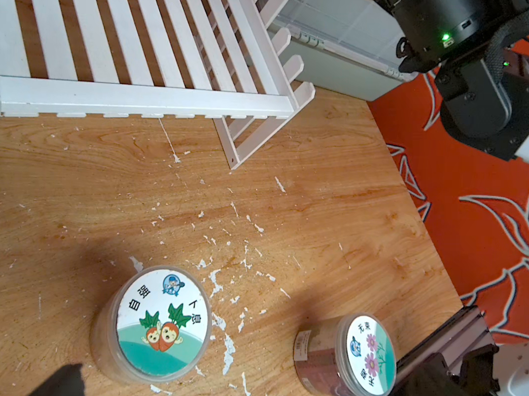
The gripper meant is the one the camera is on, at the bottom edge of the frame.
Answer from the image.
What's the approach distance from the fingertips to the container located at (149, 331)? Report lengths in centimeters. Number only.
12.1

For alignment with the container located at (149, 331), is a left correction of the hand required?
Yes.

